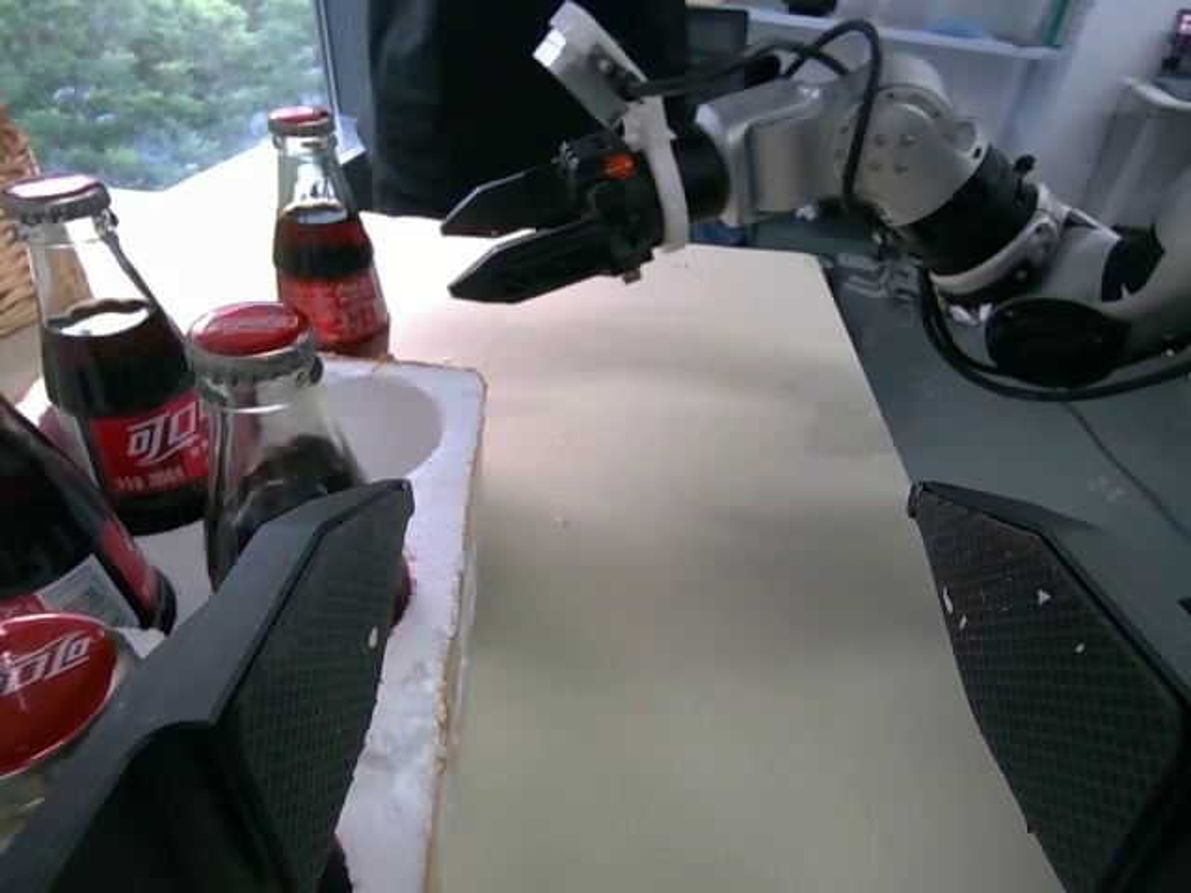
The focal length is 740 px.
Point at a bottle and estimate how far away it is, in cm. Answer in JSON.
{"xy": [118, 373], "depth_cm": 23.3}
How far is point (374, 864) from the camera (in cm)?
15.4
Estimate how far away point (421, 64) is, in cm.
82.8
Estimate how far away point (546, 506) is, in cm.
37.1
